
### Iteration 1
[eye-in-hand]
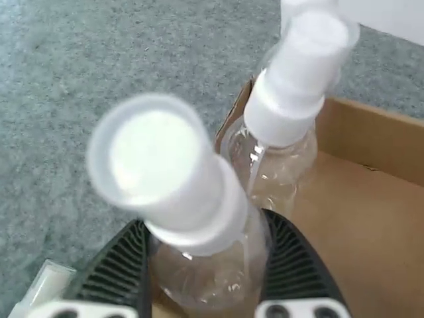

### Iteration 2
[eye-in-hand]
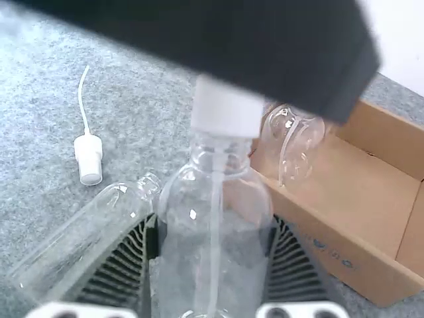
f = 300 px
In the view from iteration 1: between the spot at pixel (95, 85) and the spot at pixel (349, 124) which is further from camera The spot at pixel (95, 85)
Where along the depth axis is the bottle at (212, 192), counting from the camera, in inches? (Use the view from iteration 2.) Approximately 4.2 in
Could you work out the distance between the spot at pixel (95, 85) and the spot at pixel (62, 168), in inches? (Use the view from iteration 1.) Approximately 3.3 in
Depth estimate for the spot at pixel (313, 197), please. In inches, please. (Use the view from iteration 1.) Approximately 7.8 in
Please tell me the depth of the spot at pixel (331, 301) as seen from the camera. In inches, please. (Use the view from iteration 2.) Approximately 3.2 in
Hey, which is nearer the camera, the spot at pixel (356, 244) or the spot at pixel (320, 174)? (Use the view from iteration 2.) The spot at pixel (356, 244)
